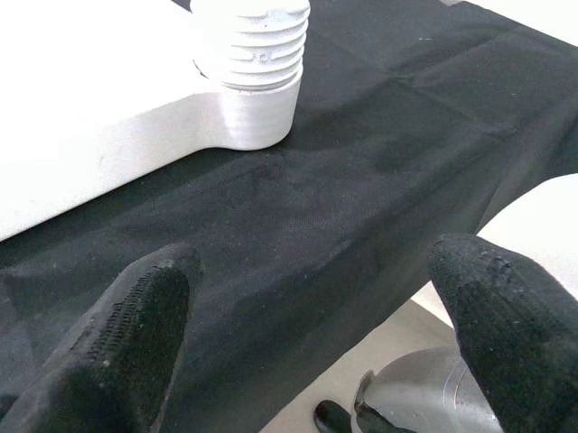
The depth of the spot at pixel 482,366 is 78 mm.
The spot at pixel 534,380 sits 64 mm from the camera.
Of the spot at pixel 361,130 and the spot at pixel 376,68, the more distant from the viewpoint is the spot at pixel 376,68.
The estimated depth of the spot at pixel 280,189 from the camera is 249 mm.
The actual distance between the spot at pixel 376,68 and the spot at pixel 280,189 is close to 195 mm.
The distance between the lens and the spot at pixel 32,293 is 190 mm.
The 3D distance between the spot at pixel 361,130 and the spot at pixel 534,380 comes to 257 mm.
